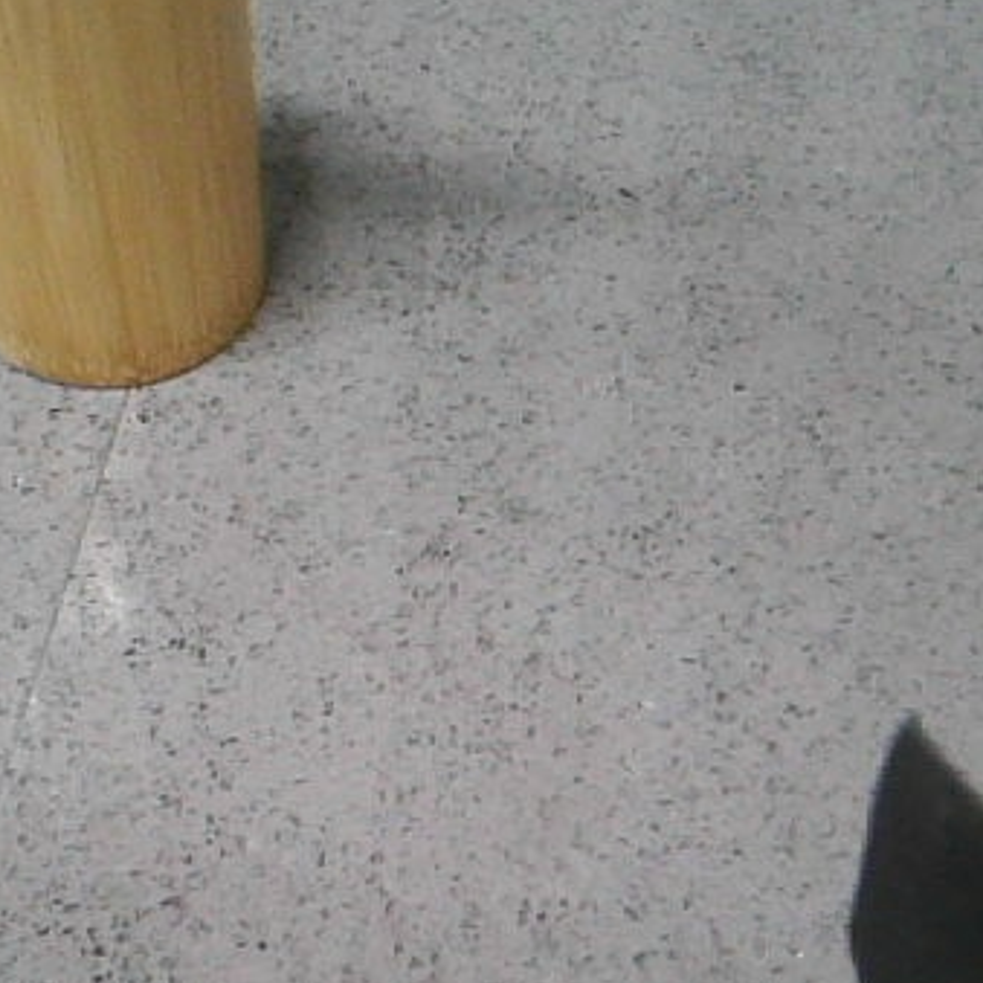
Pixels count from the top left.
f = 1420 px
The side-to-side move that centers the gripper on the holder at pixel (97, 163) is 2.6 inches to the left.
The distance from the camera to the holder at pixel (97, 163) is 12.0 inches.
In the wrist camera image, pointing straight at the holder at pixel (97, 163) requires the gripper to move up.
